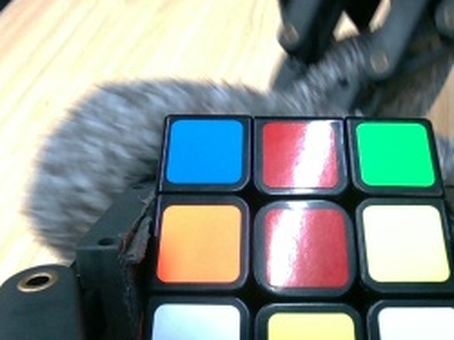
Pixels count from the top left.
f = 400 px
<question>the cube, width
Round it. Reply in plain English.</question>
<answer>2 cm</answer>
